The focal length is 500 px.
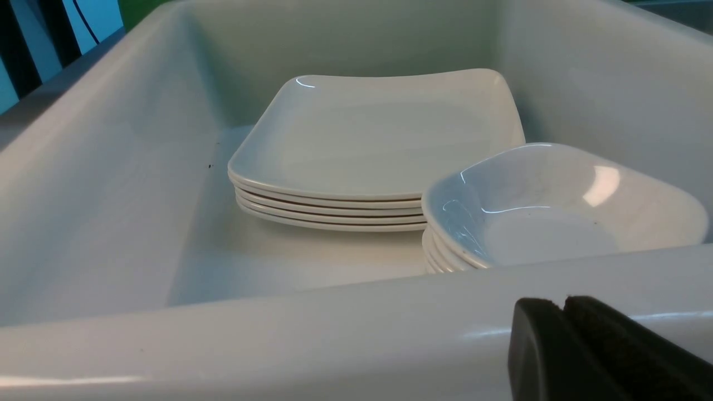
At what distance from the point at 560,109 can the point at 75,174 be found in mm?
387

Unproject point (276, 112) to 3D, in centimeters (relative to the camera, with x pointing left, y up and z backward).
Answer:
(8.1, 9.3, -49.6)

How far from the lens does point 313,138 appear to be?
46.8 centimetres

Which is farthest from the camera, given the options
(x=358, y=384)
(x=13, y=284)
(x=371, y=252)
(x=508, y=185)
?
(x=371, y=252)

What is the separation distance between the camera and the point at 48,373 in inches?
5.34

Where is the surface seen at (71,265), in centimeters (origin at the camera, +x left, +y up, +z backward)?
(15.1, -3.1, -26.6)

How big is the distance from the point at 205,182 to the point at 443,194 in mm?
290

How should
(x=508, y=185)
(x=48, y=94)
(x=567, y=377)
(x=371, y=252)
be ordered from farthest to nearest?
(x=48, y=94) > (x=371, y=252) > (x=508, y=185) > (x=567, y=377)

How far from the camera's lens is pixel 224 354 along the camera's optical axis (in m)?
0.137

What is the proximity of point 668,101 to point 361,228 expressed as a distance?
21.9cm

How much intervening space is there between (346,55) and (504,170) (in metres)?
0.326

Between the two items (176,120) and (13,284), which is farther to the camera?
(176,120)

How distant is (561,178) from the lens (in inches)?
11.88

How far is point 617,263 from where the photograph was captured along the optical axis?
0.509ft

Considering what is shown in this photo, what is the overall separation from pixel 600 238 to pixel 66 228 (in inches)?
11.27

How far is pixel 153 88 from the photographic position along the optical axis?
16.27 inches

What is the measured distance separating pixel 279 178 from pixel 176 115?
0.422 ft

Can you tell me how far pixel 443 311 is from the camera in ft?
0.470

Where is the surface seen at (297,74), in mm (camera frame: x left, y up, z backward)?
(71, 152, -581)

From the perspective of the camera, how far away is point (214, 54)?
0.561 m

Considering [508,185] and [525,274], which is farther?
[508,185]

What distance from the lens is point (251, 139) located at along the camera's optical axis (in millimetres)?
444

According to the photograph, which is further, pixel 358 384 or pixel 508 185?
pixel 508 185
